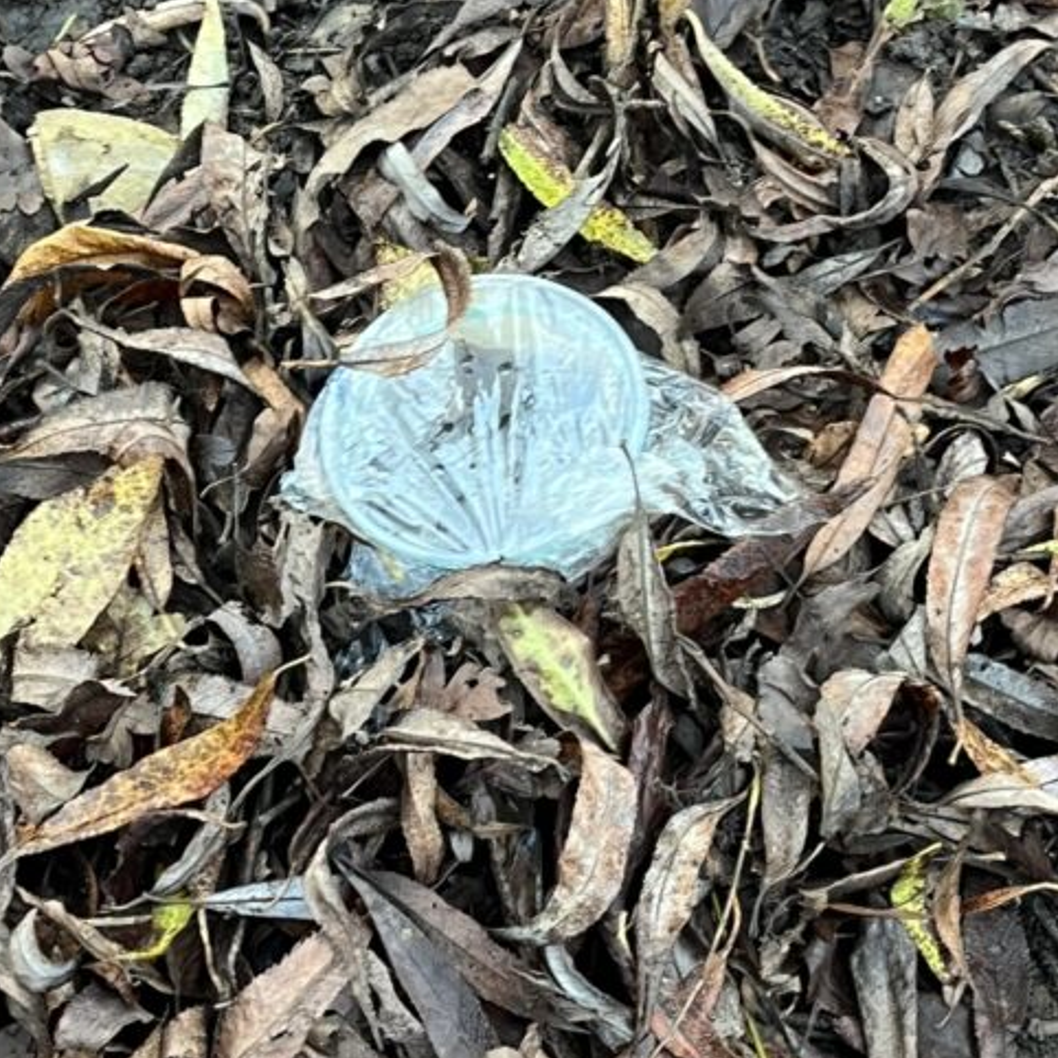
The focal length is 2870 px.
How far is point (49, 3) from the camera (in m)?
0.835
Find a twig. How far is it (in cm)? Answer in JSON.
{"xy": [1032, 200], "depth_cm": 80.7}
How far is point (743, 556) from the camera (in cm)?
75.0
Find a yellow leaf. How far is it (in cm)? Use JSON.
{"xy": [159, 780], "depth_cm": 71.7}
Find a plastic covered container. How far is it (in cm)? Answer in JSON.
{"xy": [514, 440], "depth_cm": 77.4}
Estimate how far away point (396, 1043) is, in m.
0.708
